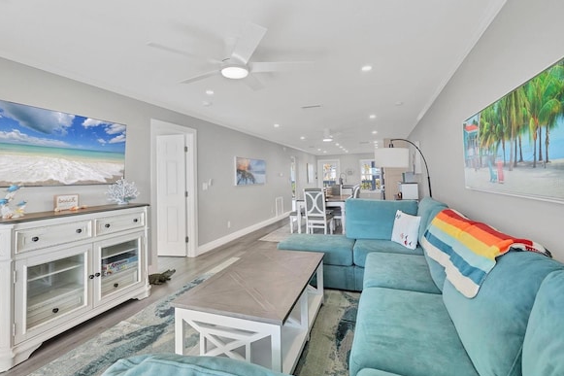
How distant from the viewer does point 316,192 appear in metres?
4.99

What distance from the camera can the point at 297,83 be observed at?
3022 millimetres

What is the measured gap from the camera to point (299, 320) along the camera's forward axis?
2.10 m

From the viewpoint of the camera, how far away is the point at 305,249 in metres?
3.00

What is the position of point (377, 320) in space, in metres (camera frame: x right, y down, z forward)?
(0.52, 0.73, 1.44)

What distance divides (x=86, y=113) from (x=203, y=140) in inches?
76.7

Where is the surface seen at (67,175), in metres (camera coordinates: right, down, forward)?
(-2.14, -0.13, 2.51)

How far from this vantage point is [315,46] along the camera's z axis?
219 cm

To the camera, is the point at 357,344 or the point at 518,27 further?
the point at 518,27

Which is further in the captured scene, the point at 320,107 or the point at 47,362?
the point at 320,107

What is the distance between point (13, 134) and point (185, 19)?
1.80 m

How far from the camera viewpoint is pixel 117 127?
3.01 meters

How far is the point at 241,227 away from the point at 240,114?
2.57 m

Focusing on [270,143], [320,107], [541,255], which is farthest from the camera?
[270,143]

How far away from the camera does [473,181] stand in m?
2.26

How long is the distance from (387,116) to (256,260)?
3881mm

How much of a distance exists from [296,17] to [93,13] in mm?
1380

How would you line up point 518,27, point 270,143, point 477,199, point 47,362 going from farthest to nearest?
point 270,143
point 477,199
point 47,362
point 518,27

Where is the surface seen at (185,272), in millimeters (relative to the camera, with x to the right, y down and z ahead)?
(-1341, 1170, 3564)

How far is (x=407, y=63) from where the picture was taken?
8.55 feet

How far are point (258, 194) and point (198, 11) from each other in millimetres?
5102

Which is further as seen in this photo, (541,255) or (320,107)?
(320,107)

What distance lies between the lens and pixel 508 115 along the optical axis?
63.6 inches
